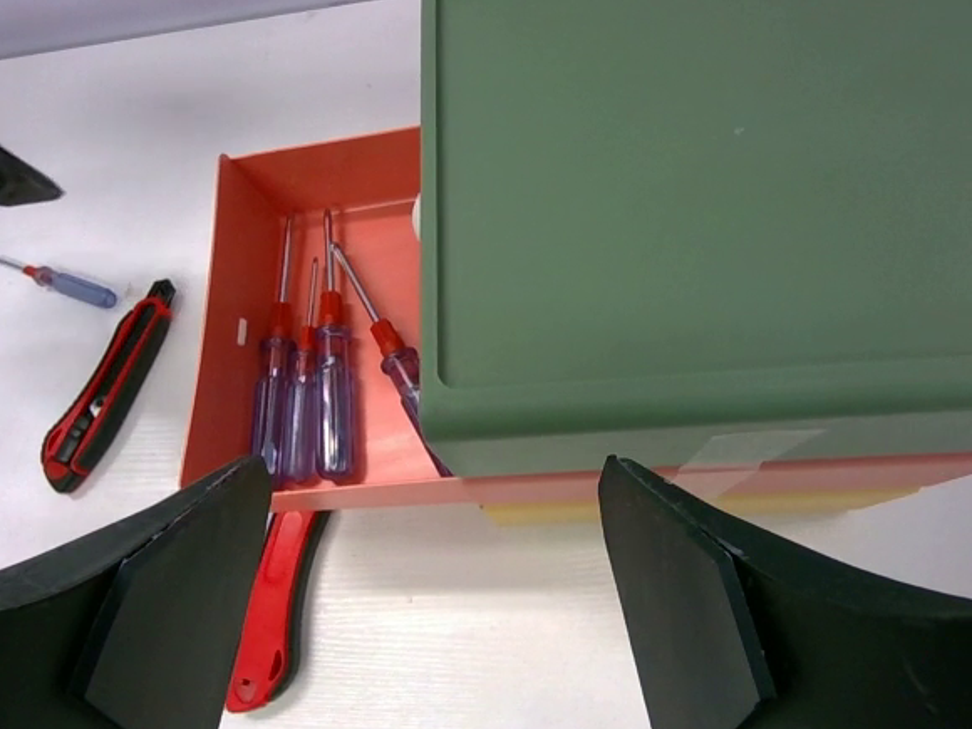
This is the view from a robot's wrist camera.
What distance along the pointing axis separates the jaws from the black-and-red knife located at (x=79, y=439)?
A) 17 centimetres
B) 28 centimetres
Answer: A
If I wanted my jaws lined up with the black-and-red knife located at (x=79, y=439), how far would I slide sideways?
A) 23 centimetres to the right
B) 23 centimetres to the left
Answer: B
